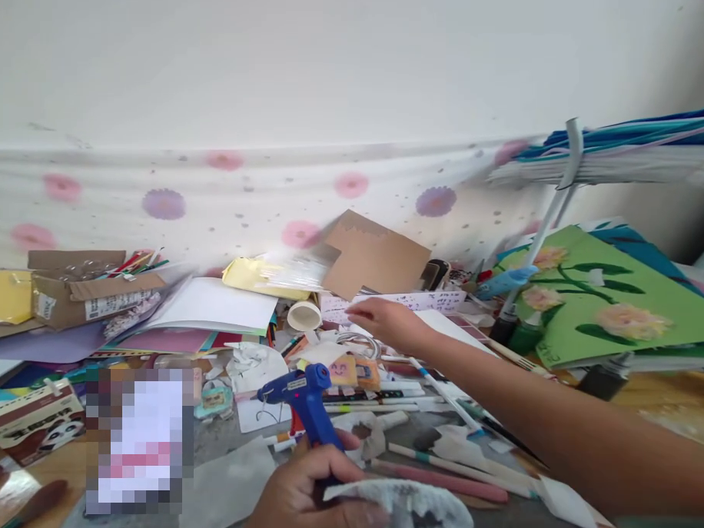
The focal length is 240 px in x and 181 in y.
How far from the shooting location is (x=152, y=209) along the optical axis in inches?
17.58

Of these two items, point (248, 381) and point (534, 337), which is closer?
point (248, 381)

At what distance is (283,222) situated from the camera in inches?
21.21

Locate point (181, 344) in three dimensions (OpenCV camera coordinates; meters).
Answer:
(-0.317, 0.202, 0.396)

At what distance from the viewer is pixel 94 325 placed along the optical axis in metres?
0.387

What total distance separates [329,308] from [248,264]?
21.3cm

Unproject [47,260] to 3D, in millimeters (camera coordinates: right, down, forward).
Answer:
(-576, -6, 341)

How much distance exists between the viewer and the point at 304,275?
0.505 meters

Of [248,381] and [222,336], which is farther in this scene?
[222,336]

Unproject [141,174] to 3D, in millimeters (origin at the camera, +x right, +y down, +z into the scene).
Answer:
(-434, -250, 408)

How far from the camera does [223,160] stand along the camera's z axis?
16.87 inches

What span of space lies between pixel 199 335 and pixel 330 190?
0.489 metres

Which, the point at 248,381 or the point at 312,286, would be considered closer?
the point at 248,381

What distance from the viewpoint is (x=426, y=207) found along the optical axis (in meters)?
0.614

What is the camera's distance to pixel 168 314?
0.367m

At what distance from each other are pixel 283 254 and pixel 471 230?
0.475m

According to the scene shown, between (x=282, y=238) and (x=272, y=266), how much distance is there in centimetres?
10.5

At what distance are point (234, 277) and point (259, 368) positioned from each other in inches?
8.98

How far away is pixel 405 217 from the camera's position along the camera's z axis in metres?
0.613

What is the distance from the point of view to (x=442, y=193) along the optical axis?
1.989ft

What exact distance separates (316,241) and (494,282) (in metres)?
0.385
